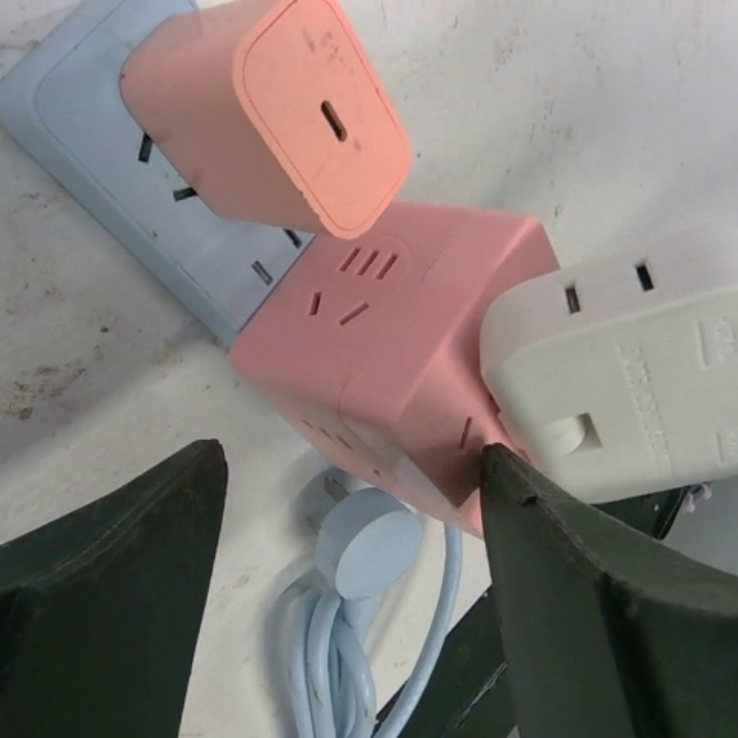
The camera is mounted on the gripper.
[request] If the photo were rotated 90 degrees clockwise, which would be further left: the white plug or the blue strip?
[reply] the white plug
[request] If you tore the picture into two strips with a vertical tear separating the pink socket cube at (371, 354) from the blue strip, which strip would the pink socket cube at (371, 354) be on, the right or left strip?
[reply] right
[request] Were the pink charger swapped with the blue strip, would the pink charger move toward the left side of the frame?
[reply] yes
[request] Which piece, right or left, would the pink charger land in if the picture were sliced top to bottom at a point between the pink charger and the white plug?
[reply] left
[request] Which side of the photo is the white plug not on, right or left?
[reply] left
